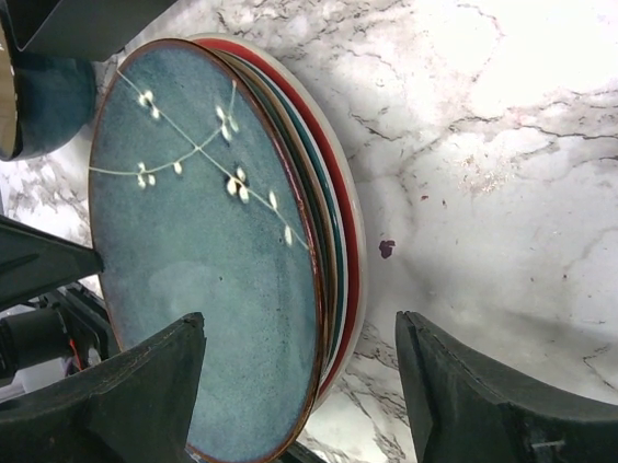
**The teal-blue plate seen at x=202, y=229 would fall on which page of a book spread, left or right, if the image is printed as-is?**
Left.

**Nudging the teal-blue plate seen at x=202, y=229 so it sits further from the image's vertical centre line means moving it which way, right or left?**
Left.

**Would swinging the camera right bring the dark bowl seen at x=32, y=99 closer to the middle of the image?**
No.

